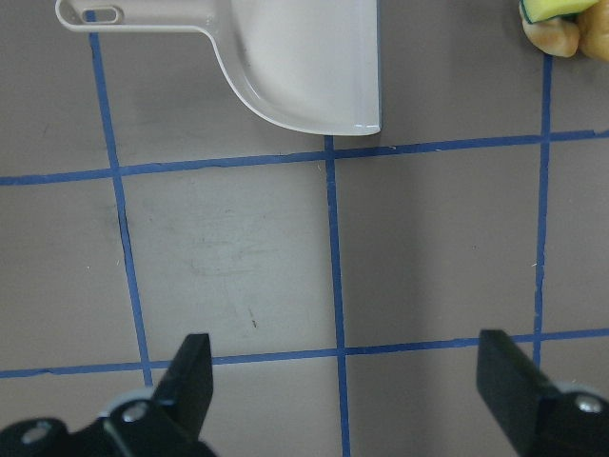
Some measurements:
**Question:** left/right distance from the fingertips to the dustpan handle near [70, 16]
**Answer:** 225 mm to the left.

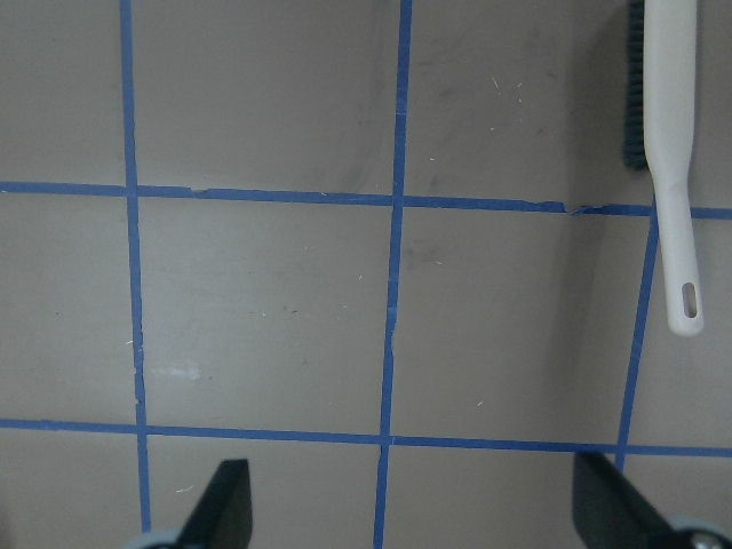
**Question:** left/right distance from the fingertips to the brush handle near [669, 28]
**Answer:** 217 mm to the right.

